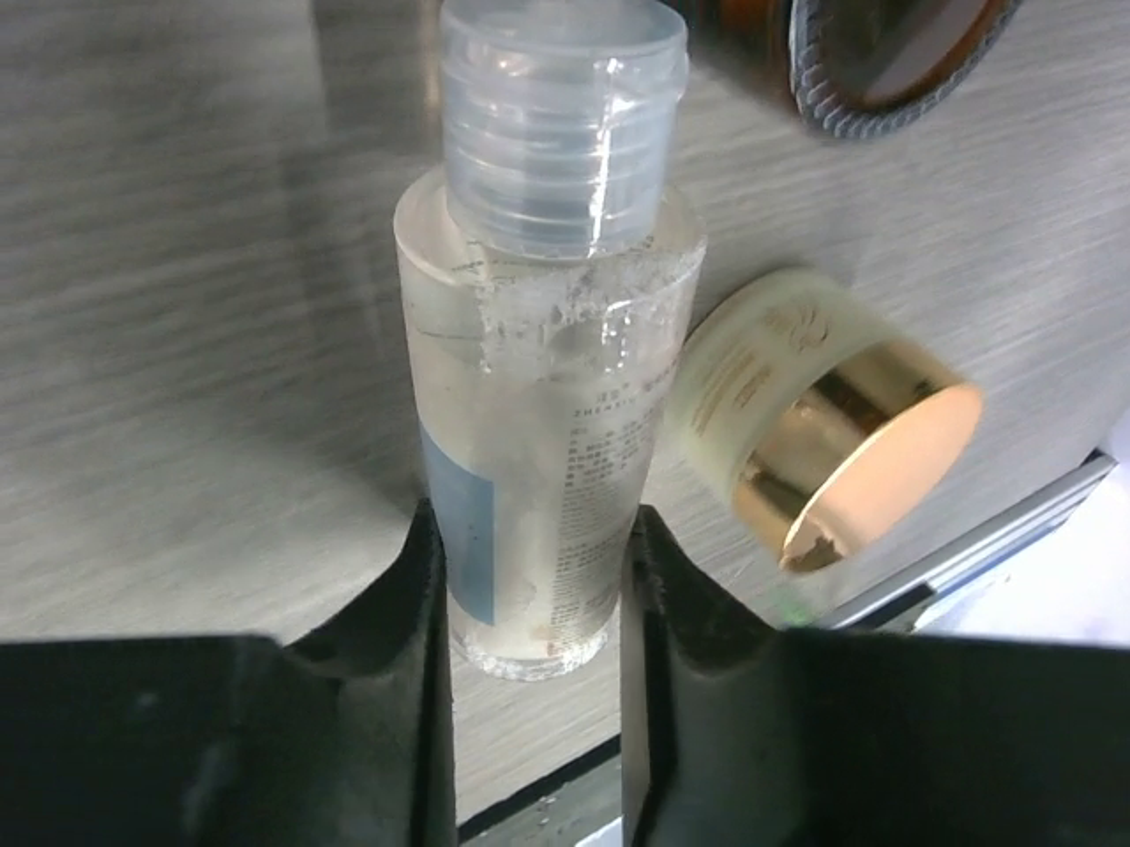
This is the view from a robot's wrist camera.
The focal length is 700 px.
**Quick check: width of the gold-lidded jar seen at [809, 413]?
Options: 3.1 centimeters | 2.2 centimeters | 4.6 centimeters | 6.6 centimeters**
6.6 centimeters

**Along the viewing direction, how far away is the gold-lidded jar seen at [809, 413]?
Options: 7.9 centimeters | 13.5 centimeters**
13.5 centimeters

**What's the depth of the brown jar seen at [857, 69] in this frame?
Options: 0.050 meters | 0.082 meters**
0.082 meters

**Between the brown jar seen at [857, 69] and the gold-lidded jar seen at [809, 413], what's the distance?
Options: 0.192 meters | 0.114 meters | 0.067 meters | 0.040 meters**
0.067 meters

